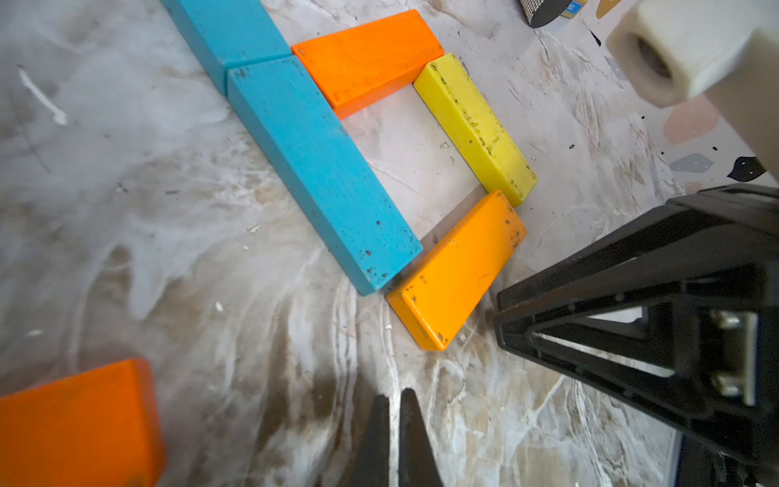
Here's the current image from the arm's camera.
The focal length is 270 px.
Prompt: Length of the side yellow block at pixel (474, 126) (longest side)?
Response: 8.8cm

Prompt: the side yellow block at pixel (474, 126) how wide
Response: 3.0cm

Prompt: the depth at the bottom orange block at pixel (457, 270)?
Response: 12.0cm

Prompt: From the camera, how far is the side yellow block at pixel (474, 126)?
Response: 15.1cm

